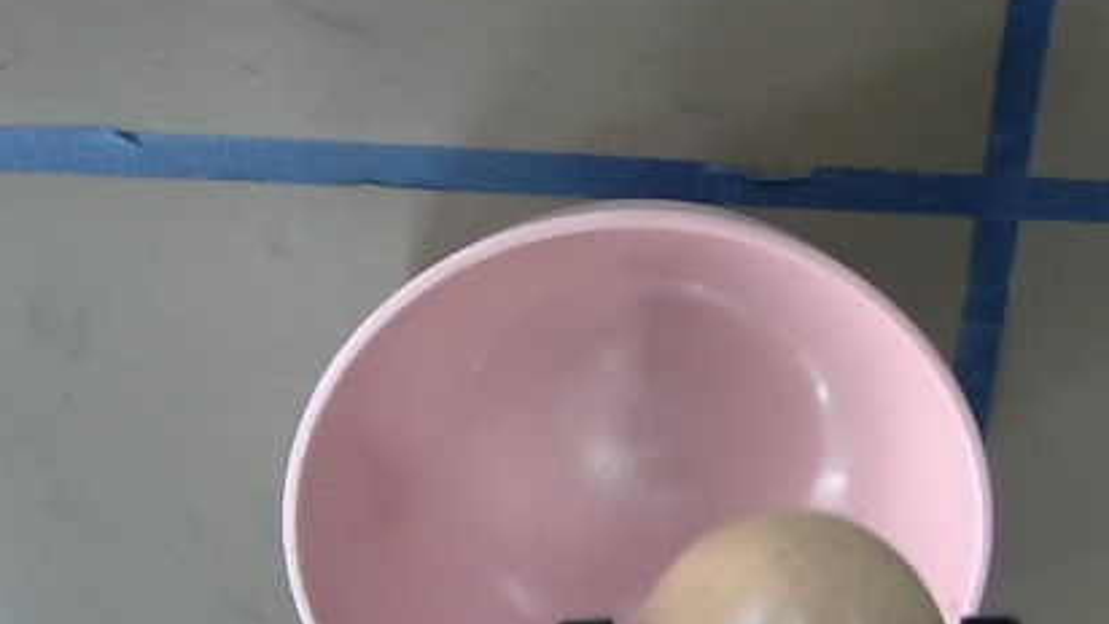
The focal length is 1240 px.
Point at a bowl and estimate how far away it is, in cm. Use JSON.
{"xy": [617, 377], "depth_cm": 27.4}
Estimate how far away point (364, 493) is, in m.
0.252
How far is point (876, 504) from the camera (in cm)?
26.4
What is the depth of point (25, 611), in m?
0.302
